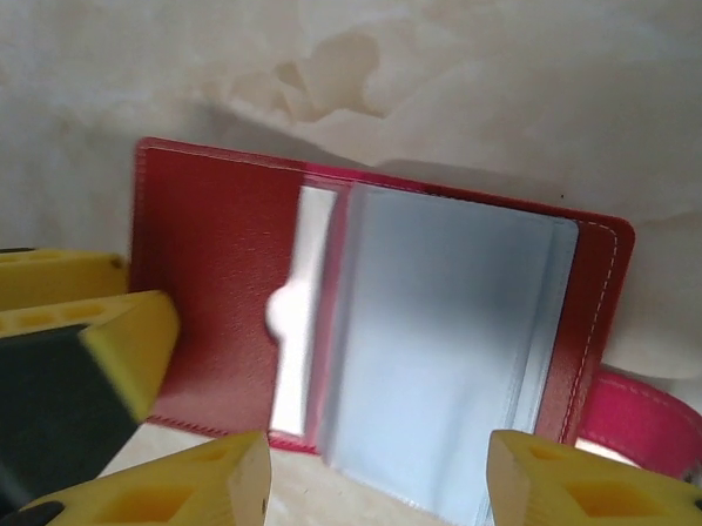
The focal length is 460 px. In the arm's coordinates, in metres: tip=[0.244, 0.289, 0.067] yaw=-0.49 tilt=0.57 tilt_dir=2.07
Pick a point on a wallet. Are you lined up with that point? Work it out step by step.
Wallet: at (377, 319)
Going straight down, the gripper lands at: (454, 378)
Error right in the image ≈ -0.024 m
Error up in the image ≈ 0.015 m
Image right, in the arm's axes = (cos(yaw), sin(yaw)) = (cos(-0.49), sin(-0.49)) = (0.882, -0.471)
Image up, in the arm's axes = (-sin(yaw), cos(yaw)) = (0.471, 0.882)
Move = error right · image right + error up · image up = -0.024 · (0.882, -0.471) + 0.015 · (0.471, 0.882) = (-0.014, 0.025) m
New position = tip + move = (0.244, 0.289) + (-0.014, 0.025) = (0.230, 0.314) m
Distance to move = √((-0.014)² + 0.025²) = 0.029 m
Lined up (within 0.02 m)? 0.029 ≥ 0.02, so no
